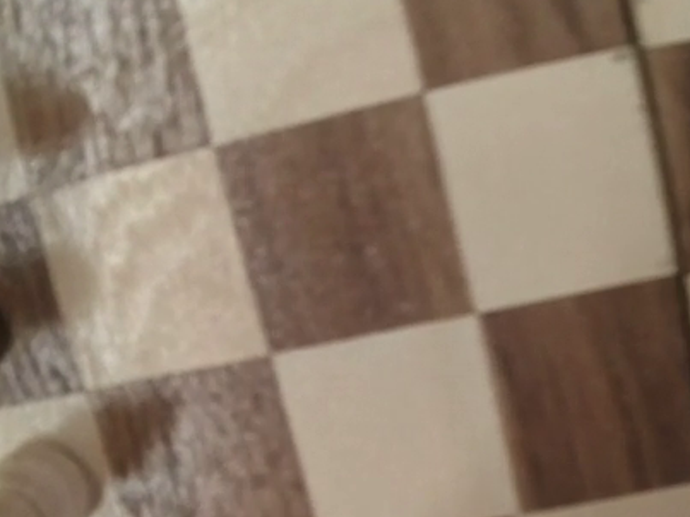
Estimate the distance from the camera to the spot at pixel (276,129). In centimeters, please. Answer in a sentence. Answer: That's 11.9 cm.
What distance is the spot at pixel (88,415) from the camera at (centimeters)? Tell me briefly. Answer: Depth: 12.9 cm.
Depth reading at the spot at pixel (411,125) (centimeters)? Answer in a sentence. Answer: It's roughly 11.6 cm from the lens.
I want to know how far the spot at pixel (353,83) is from the camera. In centimeters, please. Tell me briefly. Answer: Estimated at 11.7 cm.
Taking depth into account, what's the distance between the spot at pixel (88,415) and the spot at pixel (281,225) (centimeters)? Tell me briefly. Answer: Straight line: 4.3 cm.
How far back from the lens is the spot at pixel (281,225) (centimeters)? Answer in a sentence. Answer: I'd say 12.1 cm.
Please tell me the depth of the spot at pixel (163,295) as seen from the camera. In centimeters, please. Answer in a sentence. Answer: It's 12.5 cm away.
